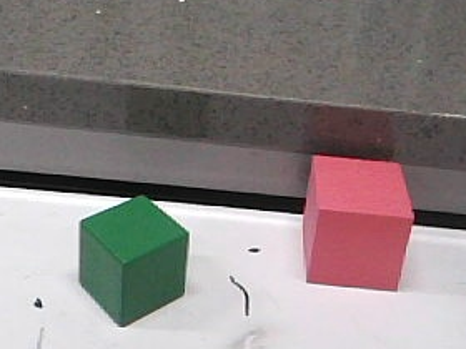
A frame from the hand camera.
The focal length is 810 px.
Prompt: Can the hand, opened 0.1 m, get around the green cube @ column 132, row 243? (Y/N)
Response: Y

